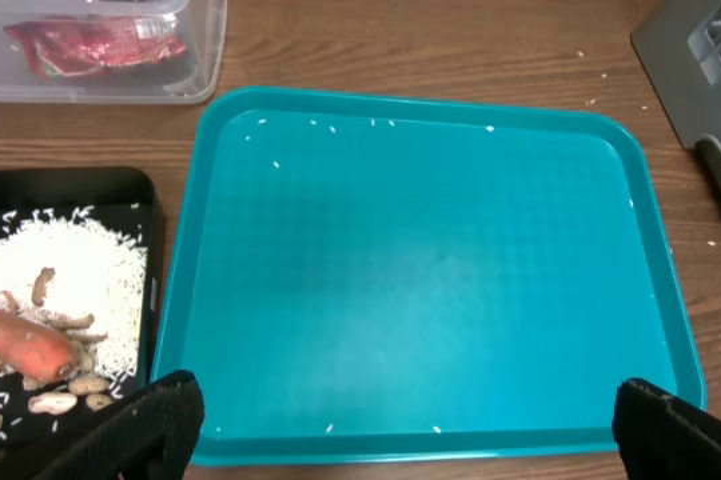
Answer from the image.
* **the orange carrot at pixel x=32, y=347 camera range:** 27 cm
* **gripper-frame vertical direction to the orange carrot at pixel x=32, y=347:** down
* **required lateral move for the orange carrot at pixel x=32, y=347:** left
